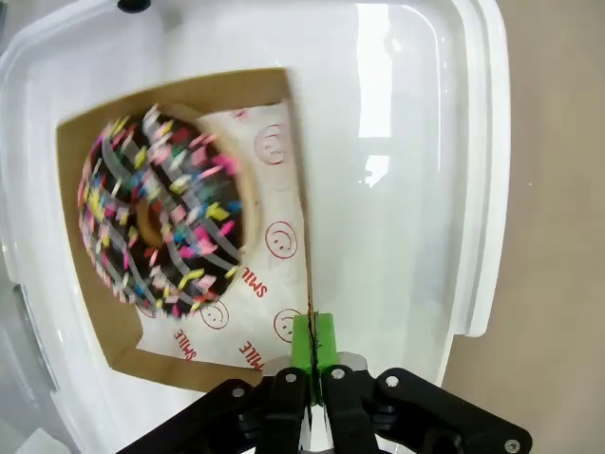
Relative to the camera, the surface at (321, 67) sits at a depth of 0.14m.
The z-distance from the camera to the surface at (86, 352) is 0.21m.
Given the surface at (55, 402) and the surface at (274, 123), the farther one from the lens is the surface at (55, 402).
The surface at (587, 344) lies at roughly 0.16m from the camera.
The picture puts the surface at (68, 115) at a depth of 0.17m.
The distance separating the surface at (321, 67) and the surface at (274, 123) is roughly 0.03m.
Relative to the camera, the surface at (436, 85) sits at a depth of 0.14m.
